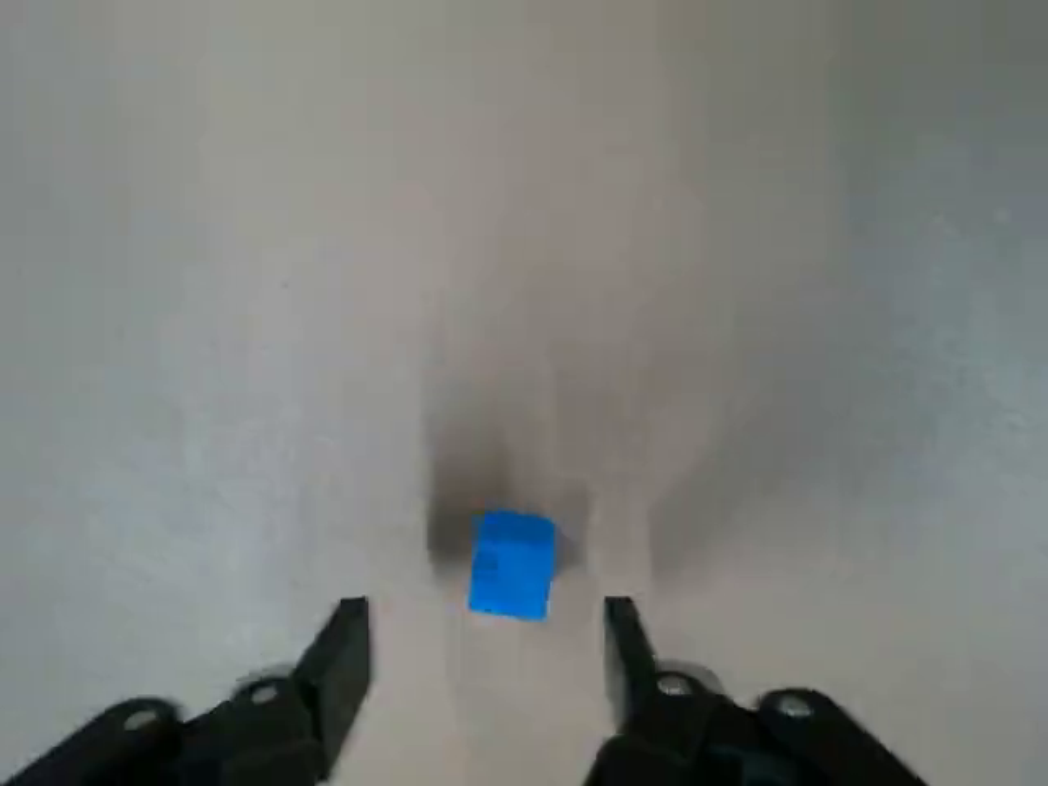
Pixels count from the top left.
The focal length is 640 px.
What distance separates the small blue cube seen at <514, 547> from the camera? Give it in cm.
Roughly 15.3 centimeters.
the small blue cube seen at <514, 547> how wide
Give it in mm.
Roughly 19 millimeters.
